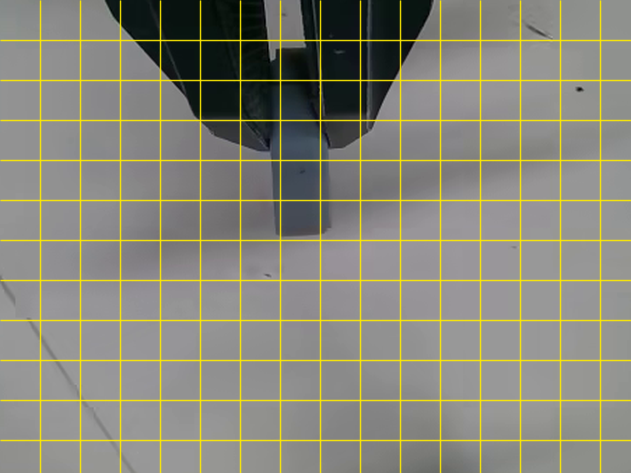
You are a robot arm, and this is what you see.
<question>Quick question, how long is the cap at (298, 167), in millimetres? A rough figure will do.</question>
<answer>32mm.</answer>
